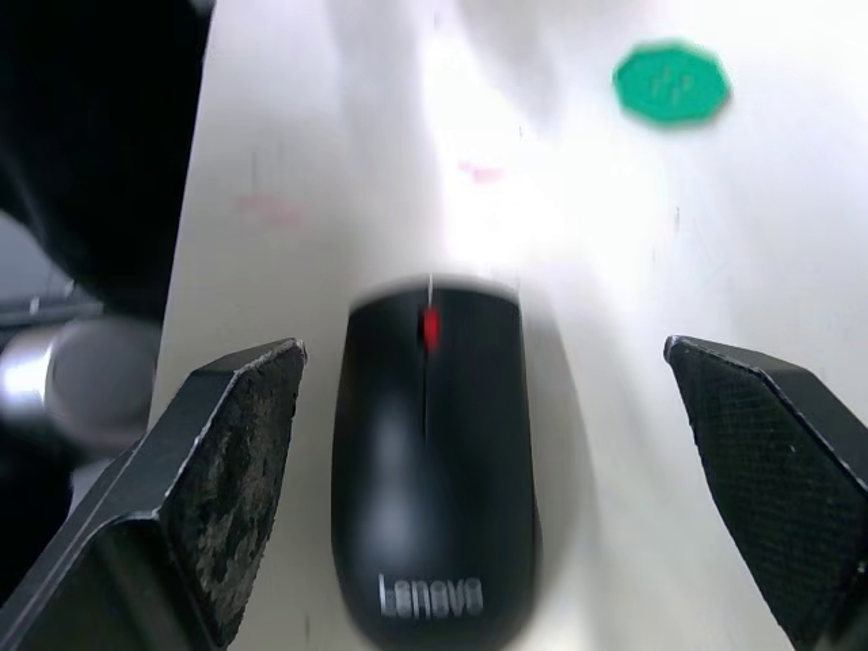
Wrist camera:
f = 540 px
Measured from the camera, the green disc is 8.5 inches away.
The width across the green disc works out to 1.7 inches.
